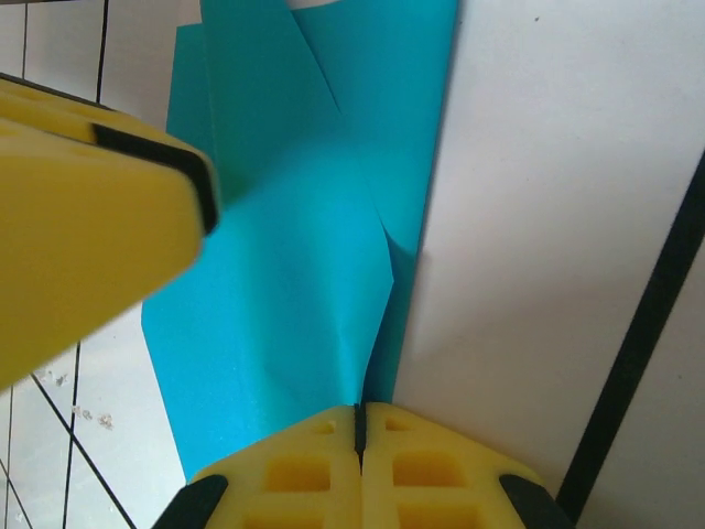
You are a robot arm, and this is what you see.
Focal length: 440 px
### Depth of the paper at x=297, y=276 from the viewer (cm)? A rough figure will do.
10 cm, roughly.

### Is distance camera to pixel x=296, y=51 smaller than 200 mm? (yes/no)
Yes.

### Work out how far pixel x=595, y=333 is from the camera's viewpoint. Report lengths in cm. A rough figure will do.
The camera is 7 cm from pixel x=595, y=333.

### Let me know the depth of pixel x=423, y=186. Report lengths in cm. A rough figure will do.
I'd say 8 cm.

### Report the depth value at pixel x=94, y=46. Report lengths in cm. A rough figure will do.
About 17 cm from the camera.

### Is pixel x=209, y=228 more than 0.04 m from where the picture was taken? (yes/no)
Yes.

